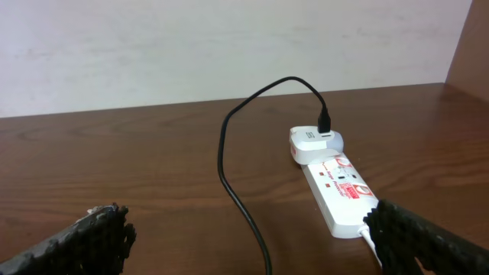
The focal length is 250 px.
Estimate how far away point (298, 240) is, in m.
0.276
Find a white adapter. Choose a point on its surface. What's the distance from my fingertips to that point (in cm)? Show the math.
Where the fingertips would meet: pixel (241, 227), depth ≈ 9.5 cm
White adapter: pixel (315, 146), depth ≈ 33.6 cm
Forward = object depth − fingertip depth = 33.6 − 9.5 = 24.1 cm
Right of the fingertips ≈ 9.9 cm
Down from the fingertips ≈ -2.1 cm
Total distance = √(forward² + right² + down²) = √(24.1² + 9.9² + (-2.1)²) = 26.1 cm
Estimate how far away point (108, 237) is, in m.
0.086
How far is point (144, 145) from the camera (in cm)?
46.5
